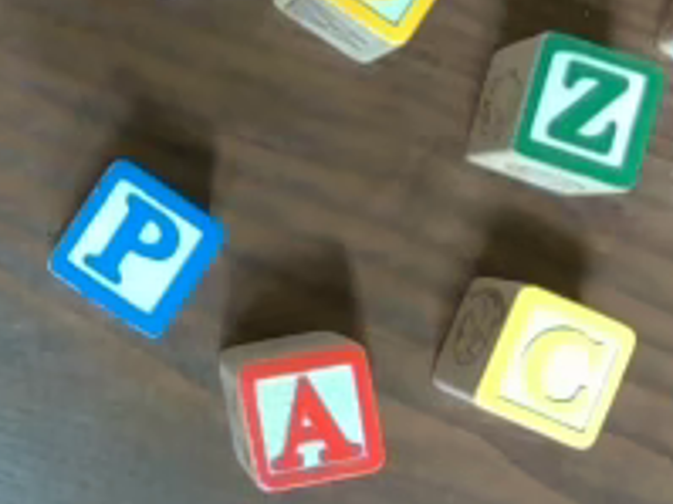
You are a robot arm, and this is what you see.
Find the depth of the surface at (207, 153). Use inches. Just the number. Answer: 10.9
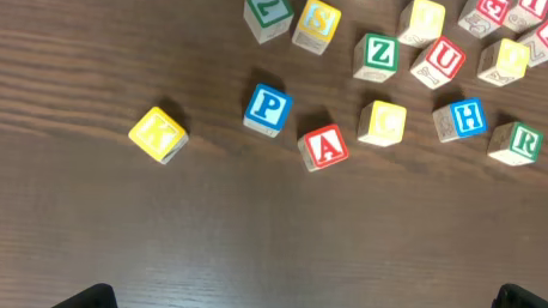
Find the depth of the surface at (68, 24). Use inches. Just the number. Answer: 12.8
